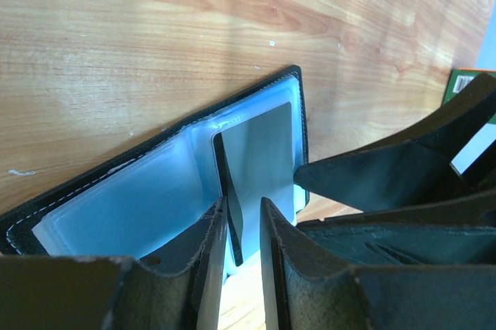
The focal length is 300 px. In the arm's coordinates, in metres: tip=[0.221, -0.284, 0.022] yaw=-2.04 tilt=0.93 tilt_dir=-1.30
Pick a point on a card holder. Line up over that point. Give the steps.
Card holder: at (112, 213)
Where the gripper would land: (232, 198)
Error right in the picture ≈ -0.057 m
Error up in the picture ≈ 0.008 m (as if seen from straight overhead; perspective puts the point's pixel below the landing spot)
Picture right, in the arm's axes = (cos(yaw), sin(yaw)) = (cos(-2.04), sin(-2.04)) = (-0.452, -0.892)
Picture up, in the arm's axes = (-sin(yaw), cos(yaw)) = (0.892, -0.452)
Move = error right * picture right + error up * picture up = -0.057 * (-0.452, -0.892) + 0.008 * (0.892, -0.452) = (0.033, 0.047) m
New position = tip + move = (0.221, -0.284) + (0.033, 0.047) = (0.254, -0.237) m
Length of the move = sqrt(0.033^2 + 0.047^2) = 0.057 m
Lined up already (within 0.02 m)? 0.057 >= 0.02, so no
